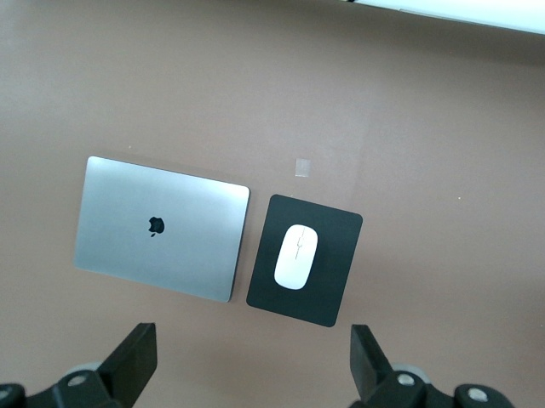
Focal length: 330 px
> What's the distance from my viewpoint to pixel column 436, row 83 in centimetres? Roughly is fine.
The depth of pixel column 436, row 83 is 54 centimeters.
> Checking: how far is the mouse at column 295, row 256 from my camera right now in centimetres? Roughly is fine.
The depth at the mouse at column 295, row 256 is 58 centimeters.
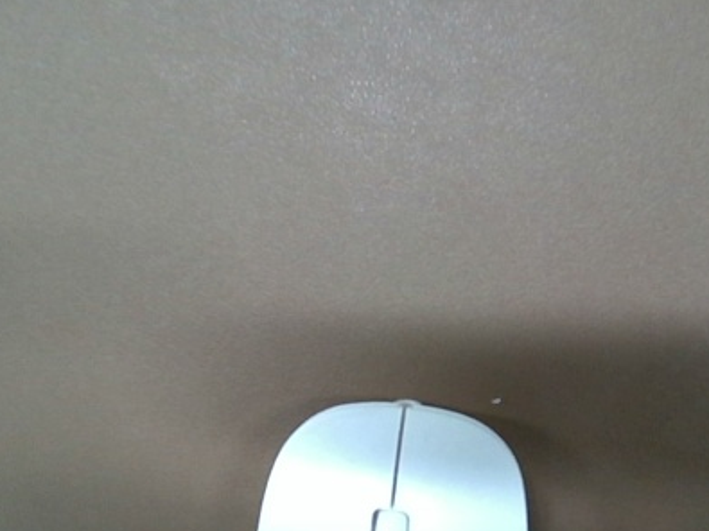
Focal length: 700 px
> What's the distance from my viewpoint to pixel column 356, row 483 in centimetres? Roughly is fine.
The depth of pixel column 356, row 483 is 14 centimeters.
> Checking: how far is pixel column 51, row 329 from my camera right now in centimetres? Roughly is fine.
The depth at pixel column 51, row 329 is 17 centimeters.
